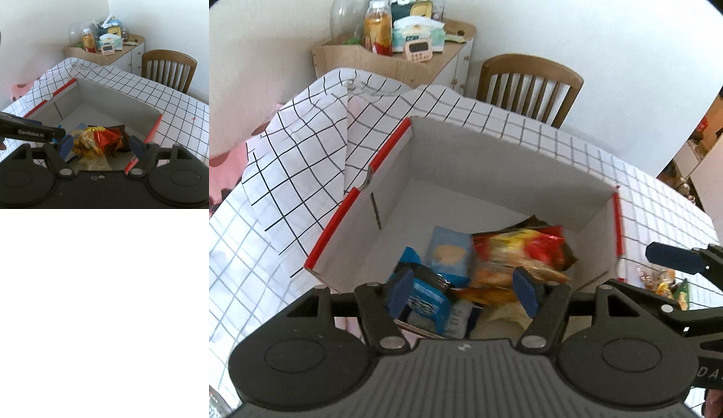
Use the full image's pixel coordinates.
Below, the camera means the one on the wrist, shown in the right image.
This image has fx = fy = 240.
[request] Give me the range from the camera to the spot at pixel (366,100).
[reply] Roughly 39.3 cm.
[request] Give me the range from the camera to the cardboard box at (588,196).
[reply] Roughly 27.9 cm.
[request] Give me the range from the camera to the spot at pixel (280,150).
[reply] Roughly 29.4 cm.
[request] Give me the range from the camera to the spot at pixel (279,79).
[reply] Roughly 36.9 cm.
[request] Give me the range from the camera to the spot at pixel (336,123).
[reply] Roughly 34.9 cm.
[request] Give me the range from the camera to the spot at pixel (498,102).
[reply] Roughly 84.3 cm.
